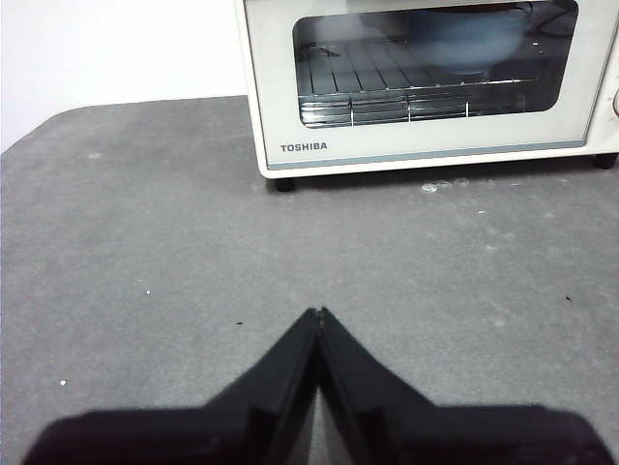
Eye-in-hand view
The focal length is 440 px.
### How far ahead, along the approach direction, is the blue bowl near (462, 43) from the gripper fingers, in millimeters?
I'd say 279 millimeters.

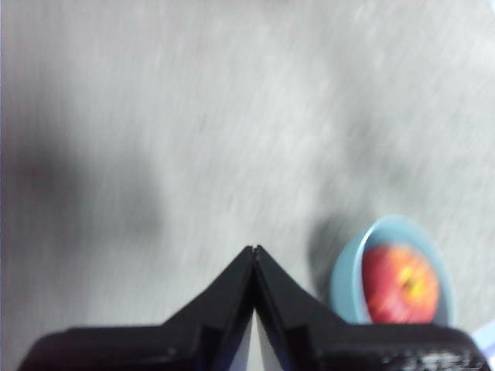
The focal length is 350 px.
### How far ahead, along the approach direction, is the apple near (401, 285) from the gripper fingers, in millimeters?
I'd say 133 millimeters.

